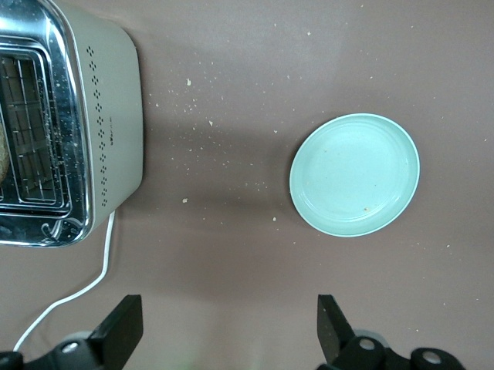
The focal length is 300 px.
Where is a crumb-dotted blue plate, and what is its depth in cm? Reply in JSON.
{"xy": [356, 169], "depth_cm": 47.3}
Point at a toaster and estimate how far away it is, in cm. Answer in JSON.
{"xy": [71, 99], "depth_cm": 26.5}
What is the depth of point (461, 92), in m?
0.437
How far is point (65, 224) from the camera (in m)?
0.307
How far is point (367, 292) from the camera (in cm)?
56.0
